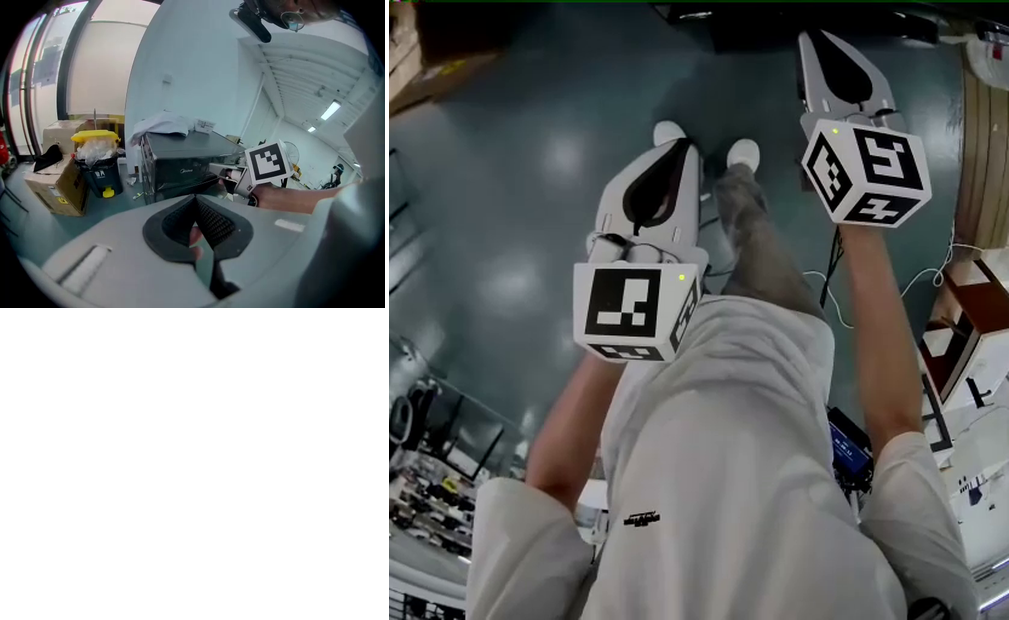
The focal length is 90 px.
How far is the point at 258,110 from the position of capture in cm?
223.3

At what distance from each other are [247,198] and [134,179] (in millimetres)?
1250

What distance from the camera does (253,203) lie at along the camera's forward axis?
0.499 feet

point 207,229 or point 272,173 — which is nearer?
point 207,229

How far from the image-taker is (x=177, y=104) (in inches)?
37.53

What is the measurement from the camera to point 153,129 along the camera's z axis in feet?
1.197

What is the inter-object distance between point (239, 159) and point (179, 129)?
0.372 m

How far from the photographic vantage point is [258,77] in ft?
4.566

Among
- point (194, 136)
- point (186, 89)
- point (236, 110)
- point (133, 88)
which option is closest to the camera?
point (194, 136)

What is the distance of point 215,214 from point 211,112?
1370mm

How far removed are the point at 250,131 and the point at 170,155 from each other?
10.025 ft

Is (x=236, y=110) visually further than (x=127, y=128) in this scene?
Yes

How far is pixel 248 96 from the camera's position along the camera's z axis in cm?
151.5

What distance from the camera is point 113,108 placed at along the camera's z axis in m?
0.859

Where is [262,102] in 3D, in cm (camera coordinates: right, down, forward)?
(204.4, -152.9, 213.0)

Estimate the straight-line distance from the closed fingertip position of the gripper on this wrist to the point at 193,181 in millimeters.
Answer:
241

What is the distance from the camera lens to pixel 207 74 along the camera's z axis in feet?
2.962

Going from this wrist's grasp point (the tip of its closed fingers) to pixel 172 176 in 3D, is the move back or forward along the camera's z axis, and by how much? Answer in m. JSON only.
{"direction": "forward", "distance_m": 0.169}

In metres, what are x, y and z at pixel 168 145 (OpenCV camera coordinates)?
(-0.088, -0.025, 0.308)

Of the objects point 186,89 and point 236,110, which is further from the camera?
point 236,110

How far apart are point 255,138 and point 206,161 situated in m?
3.608

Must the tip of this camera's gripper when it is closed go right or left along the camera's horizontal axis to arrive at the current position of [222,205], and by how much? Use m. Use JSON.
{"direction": "right", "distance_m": 0.017}

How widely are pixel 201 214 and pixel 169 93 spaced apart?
1062 millimetres

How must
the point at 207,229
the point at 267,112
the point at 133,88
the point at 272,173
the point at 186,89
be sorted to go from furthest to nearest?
the point at 267,112 > the point at 186,89 > the point at 133,88 > the point at 272,173 > the point at 207,229

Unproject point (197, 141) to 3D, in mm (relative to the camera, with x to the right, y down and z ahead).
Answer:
(17, -59, 441)

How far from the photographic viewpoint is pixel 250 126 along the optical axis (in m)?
2.381

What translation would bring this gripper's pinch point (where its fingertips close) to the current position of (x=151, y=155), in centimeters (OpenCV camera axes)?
(-12.8, -4.8, 13.8)
